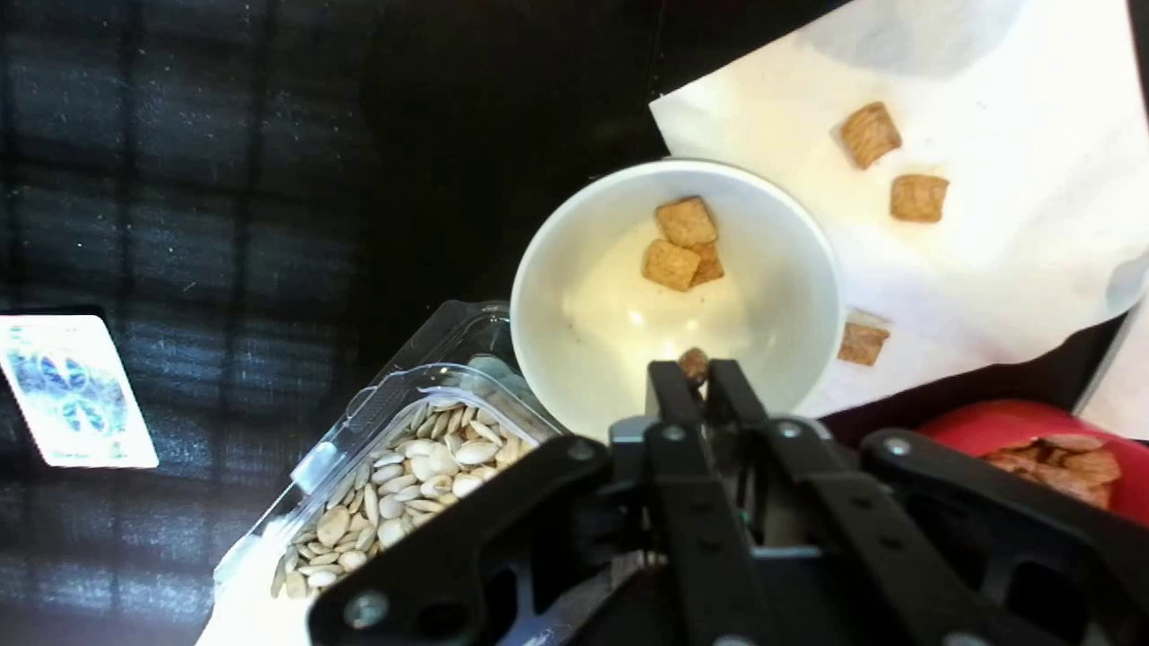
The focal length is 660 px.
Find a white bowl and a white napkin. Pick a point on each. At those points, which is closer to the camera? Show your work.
White bowl: at (600, 321), depth ≈ 27.5 cm
White napkin: at (999, 74), depth ≈ 24.2 cm
Comparison: 24.2 < 27.5
Closer: white napkin
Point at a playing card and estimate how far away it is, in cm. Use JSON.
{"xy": [61, 364], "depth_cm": 32.9}
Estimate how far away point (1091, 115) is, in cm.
24.5
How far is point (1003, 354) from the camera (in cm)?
28.9
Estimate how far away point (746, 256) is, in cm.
25.0
